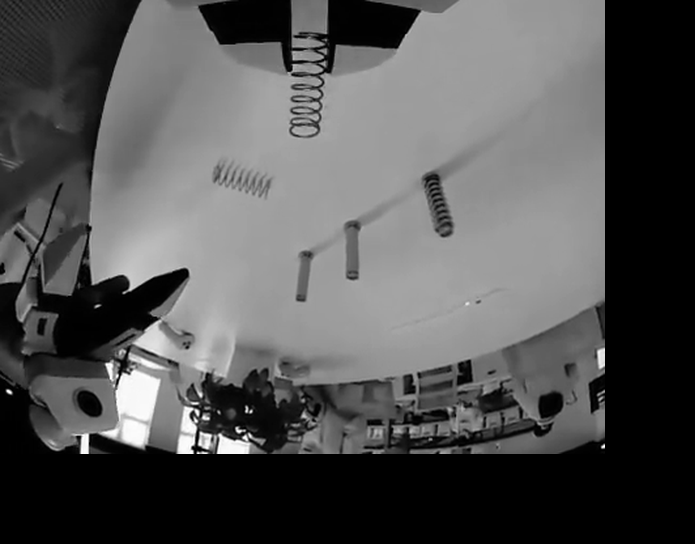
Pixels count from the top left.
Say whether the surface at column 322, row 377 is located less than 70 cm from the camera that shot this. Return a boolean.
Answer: false
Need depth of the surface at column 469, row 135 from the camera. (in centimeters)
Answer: 17.8 cm
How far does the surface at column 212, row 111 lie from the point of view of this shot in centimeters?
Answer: 18.9 cm
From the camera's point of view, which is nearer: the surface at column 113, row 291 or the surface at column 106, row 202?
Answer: the surface at column 113, row 291
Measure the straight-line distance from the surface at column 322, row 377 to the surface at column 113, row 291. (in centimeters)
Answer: 115.3 cm
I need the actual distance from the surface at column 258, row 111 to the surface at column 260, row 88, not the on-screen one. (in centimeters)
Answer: 1.9 cm
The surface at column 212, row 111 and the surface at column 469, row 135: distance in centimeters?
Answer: 20.1 cm
